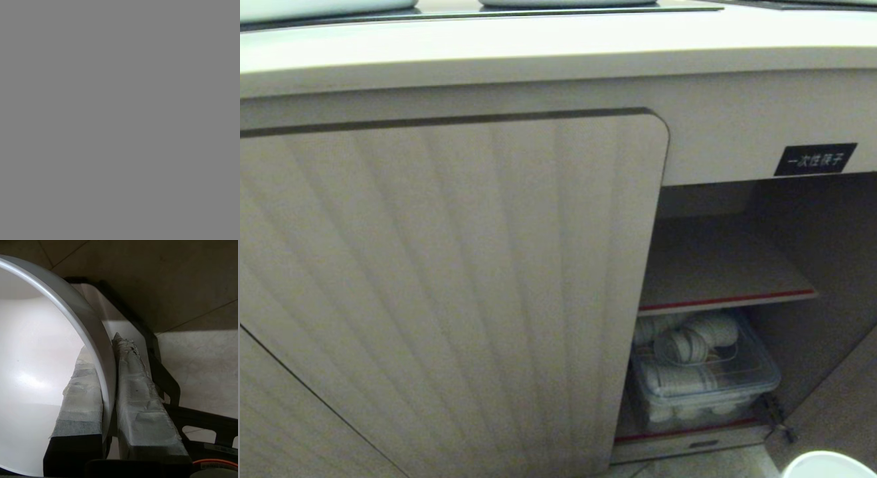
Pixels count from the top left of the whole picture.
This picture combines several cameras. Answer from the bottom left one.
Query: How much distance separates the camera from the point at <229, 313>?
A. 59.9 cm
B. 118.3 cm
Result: A. 59.9 cm
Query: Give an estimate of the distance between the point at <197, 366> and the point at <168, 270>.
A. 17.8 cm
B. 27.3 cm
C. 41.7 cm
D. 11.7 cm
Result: B. 27.3 cm
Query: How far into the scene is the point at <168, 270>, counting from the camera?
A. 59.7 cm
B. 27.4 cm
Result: A. 59.7 cm
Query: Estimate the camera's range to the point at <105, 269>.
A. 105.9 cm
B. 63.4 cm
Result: B. 63.4 cm
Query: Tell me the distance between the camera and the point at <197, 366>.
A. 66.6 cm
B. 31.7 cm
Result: A. 66.6 cm
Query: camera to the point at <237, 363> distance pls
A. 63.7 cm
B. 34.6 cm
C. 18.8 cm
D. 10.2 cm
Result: A. 63.7 cm
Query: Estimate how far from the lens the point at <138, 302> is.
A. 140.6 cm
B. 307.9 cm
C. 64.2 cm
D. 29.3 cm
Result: C. 64.2 cm
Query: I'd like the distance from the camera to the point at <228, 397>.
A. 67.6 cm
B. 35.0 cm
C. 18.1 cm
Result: A. 67.6 cm
